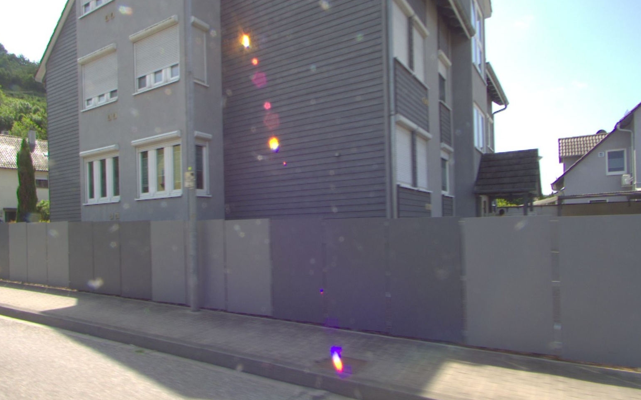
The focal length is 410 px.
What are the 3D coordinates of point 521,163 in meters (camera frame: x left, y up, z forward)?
(-6.38, 1.13, 13.42)

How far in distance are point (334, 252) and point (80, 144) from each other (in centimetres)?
1244

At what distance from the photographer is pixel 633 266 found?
4000mm

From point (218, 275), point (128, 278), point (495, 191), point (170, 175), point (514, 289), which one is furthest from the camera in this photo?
point (495, 191)

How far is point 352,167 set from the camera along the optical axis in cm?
861

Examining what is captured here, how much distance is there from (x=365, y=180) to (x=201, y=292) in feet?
12.9

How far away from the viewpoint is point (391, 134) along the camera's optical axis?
8.52 metres

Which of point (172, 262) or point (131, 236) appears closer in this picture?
point (172, 262)

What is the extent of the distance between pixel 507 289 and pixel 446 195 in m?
7.83

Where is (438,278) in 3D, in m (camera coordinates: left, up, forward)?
(-1.39, -0.90, 4.83)

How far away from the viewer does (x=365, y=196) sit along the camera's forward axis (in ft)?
27.8

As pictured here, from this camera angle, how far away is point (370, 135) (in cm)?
845

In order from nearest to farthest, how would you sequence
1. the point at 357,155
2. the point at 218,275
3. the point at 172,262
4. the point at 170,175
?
the point at 218,275, the point at 172,262, the point at 357,155, the point at 170,175

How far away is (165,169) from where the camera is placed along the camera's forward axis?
32.0ft

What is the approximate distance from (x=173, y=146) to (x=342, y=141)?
13.8ft

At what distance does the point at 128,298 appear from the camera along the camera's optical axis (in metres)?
7.38

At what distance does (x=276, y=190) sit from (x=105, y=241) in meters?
3.81

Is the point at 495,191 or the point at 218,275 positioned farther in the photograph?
the point at 495,191

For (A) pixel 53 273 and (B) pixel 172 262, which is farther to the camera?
(A) pixel 53 273

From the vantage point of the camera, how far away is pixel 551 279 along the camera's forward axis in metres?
4.29

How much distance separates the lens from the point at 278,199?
9.57 metres

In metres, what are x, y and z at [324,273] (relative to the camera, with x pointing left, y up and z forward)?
(-0.05, -0.98, 5.55)

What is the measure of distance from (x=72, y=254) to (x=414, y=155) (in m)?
7.99
